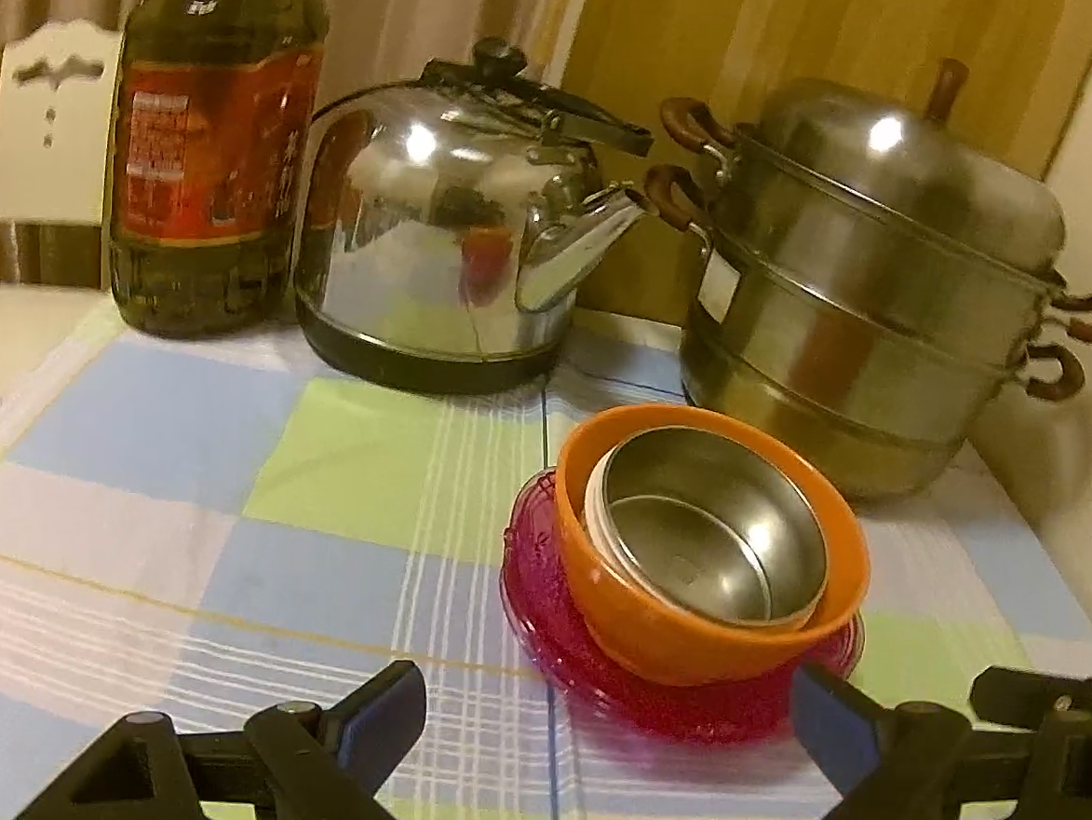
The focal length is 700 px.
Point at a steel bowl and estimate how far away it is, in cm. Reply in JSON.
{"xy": [707, 521], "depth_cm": 35.1}
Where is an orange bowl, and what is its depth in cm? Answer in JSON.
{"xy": [661, 643], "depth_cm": 26.8}
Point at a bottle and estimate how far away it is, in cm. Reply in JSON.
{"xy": [221, 54], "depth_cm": 32.4}
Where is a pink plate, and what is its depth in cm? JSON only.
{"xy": [744, 710], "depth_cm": 29.3}
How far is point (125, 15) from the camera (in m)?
0.92
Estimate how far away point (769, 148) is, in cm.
41.7
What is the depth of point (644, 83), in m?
0.53
